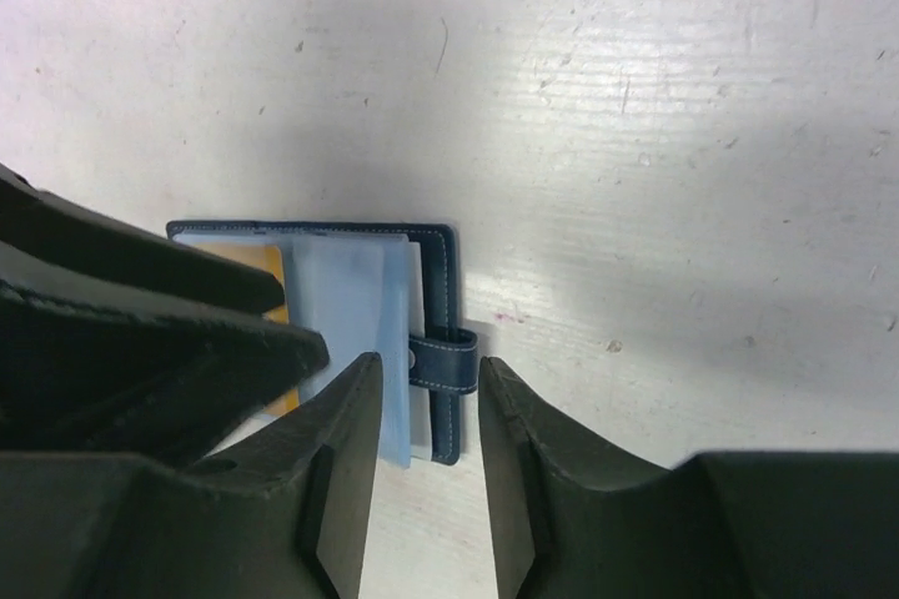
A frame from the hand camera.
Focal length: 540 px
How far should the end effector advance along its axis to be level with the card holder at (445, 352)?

0.039 m

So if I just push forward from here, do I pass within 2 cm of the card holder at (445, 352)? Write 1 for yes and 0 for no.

0

